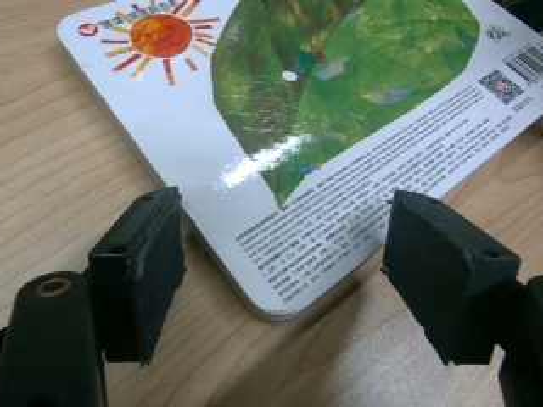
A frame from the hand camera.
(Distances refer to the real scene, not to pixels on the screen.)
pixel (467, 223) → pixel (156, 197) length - 67 mm
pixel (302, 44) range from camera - 131 mm
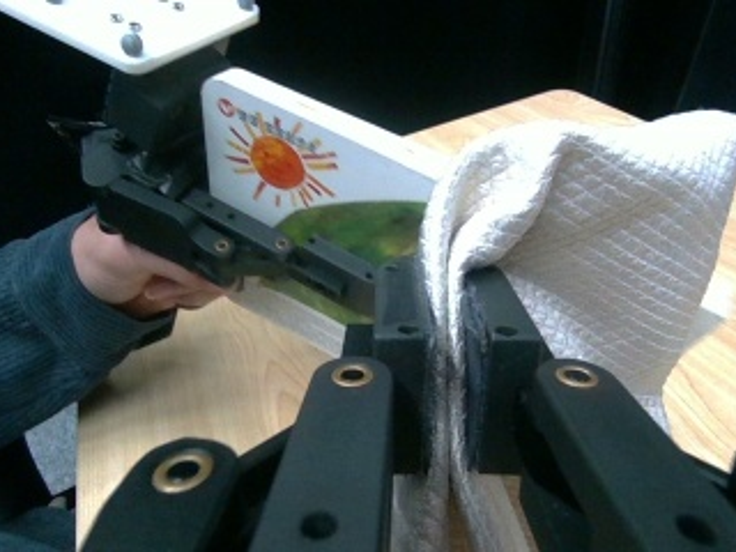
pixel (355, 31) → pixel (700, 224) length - 1078 mm
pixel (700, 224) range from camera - 100 mm
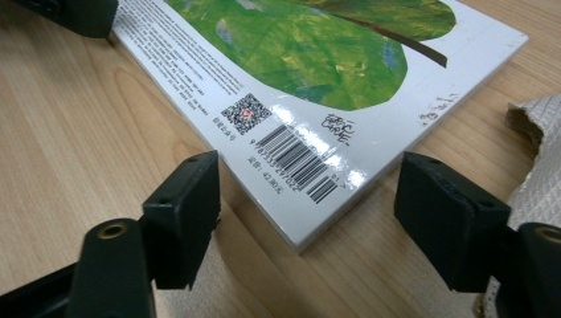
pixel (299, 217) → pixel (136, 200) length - 68 mm
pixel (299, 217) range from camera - 82 mm
